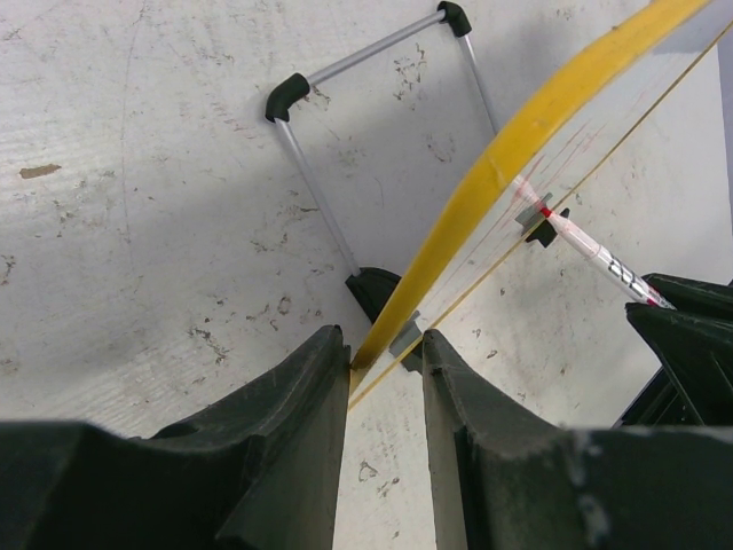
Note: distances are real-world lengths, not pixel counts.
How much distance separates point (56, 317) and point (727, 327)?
28.0cm

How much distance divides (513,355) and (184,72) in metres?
0.277

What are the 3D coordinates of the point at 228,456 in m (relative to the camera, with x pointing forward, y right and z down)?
(0.054, -0.015, 0.019)

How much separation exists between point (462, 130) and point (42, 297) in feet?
0.801

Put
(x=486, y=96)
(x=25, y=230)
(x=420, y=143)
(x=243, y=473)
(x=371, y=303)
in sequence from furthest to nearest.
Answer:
(x=486, y=96) → (x=420, y=143) → (x=371, y=303) → (x=25, y=230) → (x=243, y=473)

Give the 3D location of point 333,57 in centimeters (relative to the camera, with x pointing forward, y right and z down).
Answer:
(25.8, -1.6, -11.2)

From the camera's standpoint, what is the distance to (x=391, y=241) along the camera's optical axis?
28.6 centimetres

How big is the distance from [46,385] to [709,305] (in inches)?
11.27

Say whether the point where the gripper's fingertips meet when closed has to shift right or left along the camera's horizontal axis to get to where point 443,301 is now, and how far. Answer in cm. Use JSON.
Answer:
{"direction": "right", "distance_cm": 4.5}

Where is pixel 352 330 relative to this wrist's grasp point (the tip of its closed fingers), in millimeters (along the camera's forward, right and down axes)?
(124, -12, 12)

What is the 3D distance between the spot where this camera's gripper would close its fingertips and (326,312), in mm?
117

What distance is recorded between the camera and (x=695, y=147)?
21.60 inches

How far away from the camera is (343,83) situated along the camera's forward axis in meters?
0.262

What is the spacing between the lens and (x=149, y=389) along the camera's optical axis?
8.34 inches

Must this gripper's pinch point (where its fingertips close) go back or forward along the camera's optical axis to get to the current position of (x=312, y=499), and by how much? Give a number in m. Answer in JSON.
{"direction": "back", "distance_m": 0.054}

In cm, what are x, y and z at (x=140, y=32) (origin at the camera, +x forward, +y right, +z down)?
(20.4, -9.0, -9.7)

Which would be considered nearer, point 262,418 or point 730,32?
point 262,418

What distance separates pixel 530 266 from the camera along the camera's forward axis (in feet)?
1.206

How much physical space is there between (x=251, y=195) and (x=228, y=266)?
0.035m

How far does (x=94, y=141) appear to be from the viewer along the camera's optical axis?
0.196m

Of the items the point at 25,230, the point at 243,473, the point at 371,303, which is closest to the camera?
the point at 243,473

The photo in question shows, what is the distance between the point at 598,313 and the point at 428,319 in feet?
0.699

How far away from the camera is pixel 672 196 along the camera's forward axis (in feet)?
1.698

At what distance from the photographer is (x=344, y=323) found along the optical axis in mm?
269

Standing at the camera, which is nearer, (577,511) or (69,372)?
(577,511)

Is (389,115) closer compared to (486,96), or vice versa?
(389,115)

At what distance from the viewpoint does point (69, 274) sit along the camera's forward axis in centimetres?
19.3
